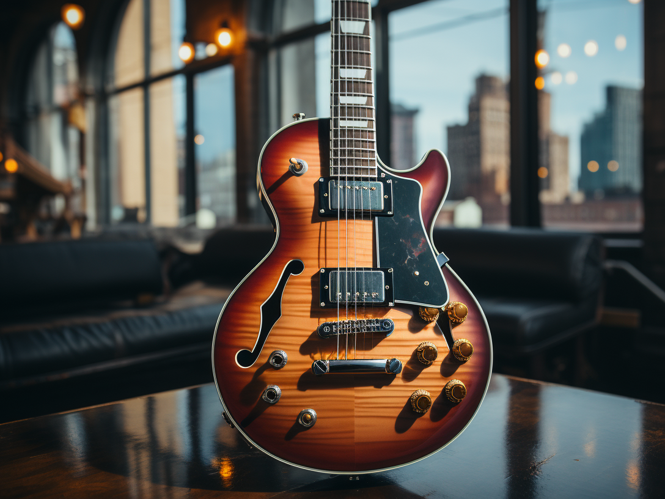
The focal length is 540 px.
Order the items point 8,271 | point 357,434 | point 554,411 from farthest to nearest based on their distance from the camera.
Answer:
point 8,271 → point 554,411 → point 357,434

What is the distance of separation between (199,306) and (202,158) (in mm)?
4174

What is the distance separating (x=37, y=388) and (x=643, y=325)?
2.75 metres

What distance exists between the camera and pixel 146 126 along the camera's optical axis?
24.0 ft

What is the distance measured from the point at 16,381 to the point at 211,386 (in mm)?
881

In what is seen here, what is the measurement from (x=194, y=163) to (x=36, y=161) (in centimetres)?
531

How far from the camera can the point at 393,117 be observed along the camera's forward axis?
4455 mm

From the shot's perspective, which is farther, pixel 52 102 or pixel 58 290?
pixel 52 102

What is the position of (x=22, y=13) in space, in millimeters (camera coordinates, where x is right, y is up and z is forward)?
(-4953, 3790, 9073)

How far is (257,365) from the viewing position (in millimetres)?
773

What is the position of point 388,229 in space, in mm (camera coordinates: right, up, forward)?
(87, 31, 836)

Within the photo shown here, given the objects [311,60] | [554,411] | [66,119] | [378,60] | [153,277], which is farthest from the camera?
[66,119]

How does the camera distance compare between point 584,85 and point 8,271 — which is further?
point 584,85

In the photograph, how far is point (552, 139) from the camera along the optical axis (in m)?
3.47

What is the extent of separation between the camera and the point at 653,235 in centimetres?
266

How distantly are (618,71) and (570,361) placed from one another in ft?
5.89

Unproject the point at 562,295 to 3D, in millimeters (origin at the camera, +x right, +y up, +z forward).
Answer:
(1062, -210, 2429)

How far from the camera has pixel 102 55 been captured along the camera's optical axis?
7.97 m

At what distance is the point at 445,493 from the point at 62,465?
22.8 inches

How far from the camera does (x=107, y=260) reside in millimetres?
2701

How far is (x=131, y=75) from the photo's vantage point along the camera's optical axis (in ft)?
24.9

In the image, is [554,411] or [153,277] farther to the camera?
[153,277]

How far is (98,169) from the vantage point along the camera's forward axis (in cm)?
821
